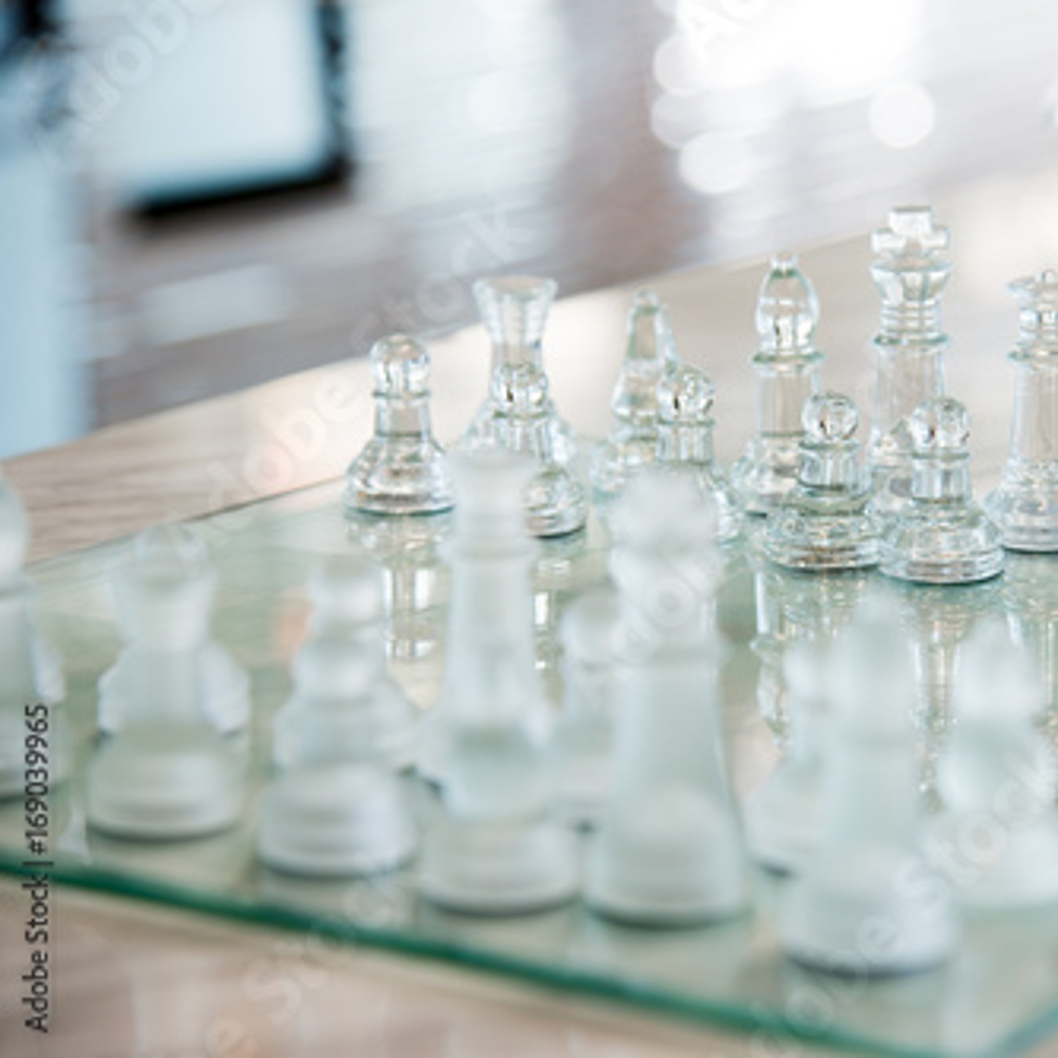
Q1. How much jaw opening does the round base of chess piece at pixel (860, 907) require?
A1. ~2.3 centimeters.

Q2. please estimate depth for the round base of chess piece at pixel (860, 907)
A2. ~59.2 centimeters.

